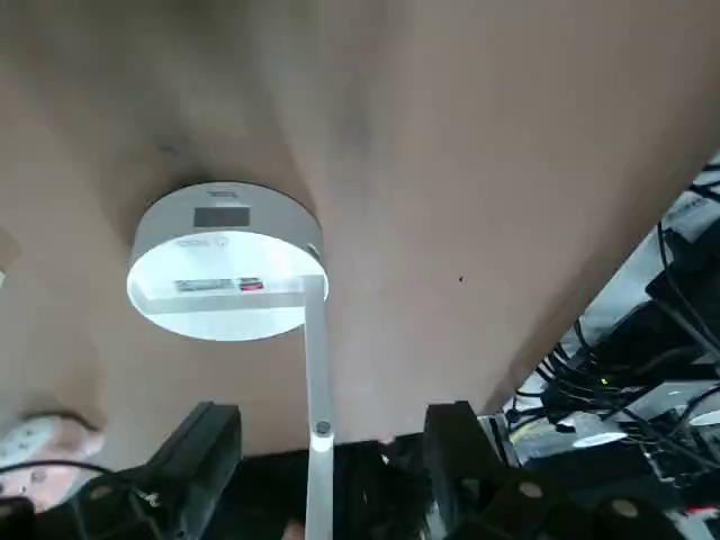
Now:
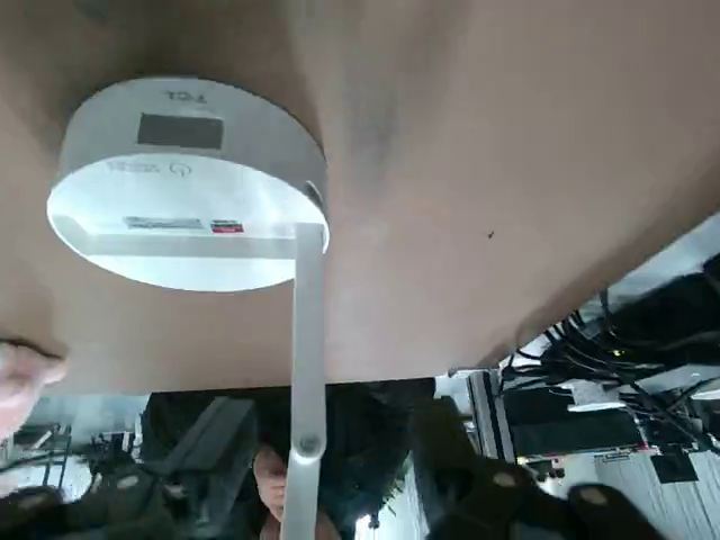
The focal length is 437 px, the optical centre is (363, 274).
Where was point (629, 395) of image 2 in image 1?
[630, 425]
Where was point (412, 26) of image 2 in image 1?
[370, 136]
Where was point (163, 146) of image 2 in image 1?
[211, 227]
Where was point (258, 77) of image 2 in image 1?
[270, 177]
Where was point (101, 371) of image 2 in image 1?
[133, 443]
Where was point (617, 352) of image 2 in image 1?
[604, 381]
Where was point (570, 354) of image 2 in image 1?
[563, 388]
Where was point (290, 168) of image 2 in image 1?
[296, 235]
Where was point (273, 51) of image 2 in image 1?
[280, 160]
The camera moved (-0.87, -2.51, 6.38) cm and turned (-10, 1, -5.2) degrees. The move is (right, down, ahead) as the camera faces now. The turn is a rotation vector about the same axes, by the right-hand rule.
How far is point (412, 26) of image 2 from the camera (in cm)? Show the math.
Match in image 1: (370, 136)
Lens distortion: small
Without the rotation = (370, 136) rotated by (10, -1, 5.2) degrees = (380, 47)
Shift in x = 380 - 412 = -32 px
Pixels from centre = 380 - 363 = 17 px
Depth = (focal length * move right - pixels from centre * move ahead) / shift = (437 * (-0.87) - 17 * 6.38) / (-32) = (-380.19 - 108.46) / (-32) = -488.65 / (-32) = 15.3 cm
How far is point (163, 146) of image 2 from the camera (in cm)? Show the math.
Match in image 1: (211, 227)
Lens distortion: small
Without the rotation = (211, 227) rotated by (10, -1, 5.2) degrees = (205, 132)
Shift in x = 205 - 163 = 42 px
Pixels from centre = 205 - 363 = -158 px
Depth = (focal length * move right - pixels from centre * move ahead) / shift = (437 * (-0.87) - (-158) * 6.38) / 42 = (-380.19 - (-1008.04)) / 42 = 627.85 / 42 = 14.9 cm
